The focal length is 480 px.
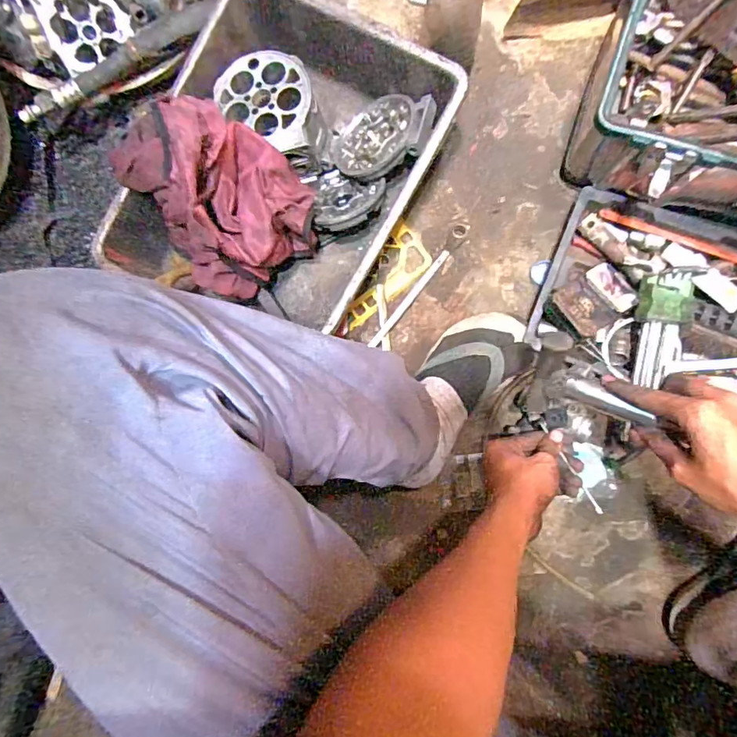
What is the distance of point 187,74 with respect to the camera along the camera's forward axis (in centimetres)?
57.5

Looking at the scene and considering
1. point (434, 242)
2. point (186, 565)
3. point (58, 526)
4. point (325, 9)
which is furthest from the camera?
point (434, 242)

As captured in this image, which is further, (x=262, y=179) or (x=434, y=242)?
(x=434, y=242)

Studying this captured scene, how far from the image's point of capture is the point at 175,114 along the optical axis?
457mm

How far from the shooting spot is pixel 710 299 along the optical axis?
22.25 inches

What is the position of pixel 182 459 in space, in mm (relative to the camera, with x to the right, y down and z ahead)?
(-90, 44, 233)

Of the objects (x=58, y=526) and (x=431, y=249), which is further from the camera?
(x=431, y=249)

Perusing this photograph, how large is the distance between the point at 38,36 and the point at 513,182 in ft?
2.06

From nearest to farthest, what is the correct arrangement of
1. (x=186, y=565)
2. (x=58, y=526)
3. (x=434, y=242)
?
1. (x=58, y=526)
2. (x=186, y=565)
3. (x=434, y=242)

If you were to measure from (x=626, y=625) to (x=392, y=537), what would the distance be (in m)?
0.31

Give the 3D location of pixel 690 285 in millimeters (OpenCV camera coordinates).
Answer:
(367, -95, 555)

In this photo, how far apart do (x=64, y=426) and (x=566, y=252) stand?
1.896 feet

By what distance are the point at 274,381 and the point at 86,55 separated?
608 mm

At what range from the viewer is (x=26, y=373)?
20.1 cm

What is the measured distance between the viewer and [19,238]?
2.210ft

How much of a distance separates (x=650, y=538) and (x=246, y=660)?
0.56 m

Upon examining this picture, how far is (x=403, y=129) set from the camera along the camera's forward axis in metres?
0.59

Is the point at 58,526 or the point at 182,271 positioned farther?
the point at 182,271

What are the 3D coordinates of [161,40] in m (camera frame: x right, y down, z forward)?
(-0.261, -0.412, 0.613)

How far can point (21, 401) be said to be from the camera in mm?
199

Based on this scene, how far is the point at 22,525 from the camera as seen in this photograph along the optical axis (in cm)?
20.9

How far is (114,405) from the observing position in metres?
0.21

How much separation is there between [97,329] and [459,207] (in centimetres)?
52.3
